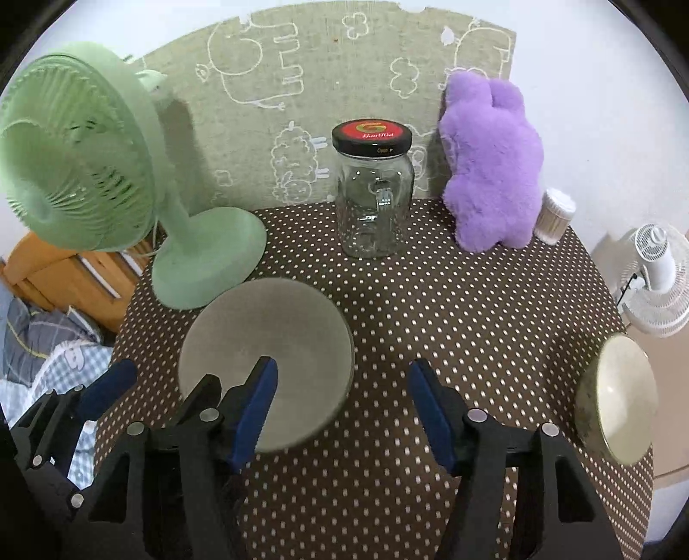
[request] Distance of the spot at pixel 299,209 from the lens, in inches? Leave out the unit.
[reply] 14.1
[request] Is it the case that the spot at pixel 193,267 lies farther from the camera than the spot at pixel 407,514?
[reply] Yes.
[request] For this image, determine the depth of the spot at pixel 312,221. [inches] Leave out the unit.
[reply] 13.5
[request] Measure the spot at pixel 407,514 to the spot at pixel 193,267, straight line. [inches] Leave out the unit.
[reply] 13.0
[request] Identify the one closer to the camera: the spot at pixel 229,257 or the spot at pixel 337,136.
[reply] spot at pixel 337,136
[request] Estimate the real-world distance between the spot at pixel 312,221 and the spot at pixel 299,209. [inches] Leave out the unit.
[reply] 1.4
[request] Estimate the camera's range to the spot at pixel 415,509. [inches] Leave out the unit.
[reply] 5.9
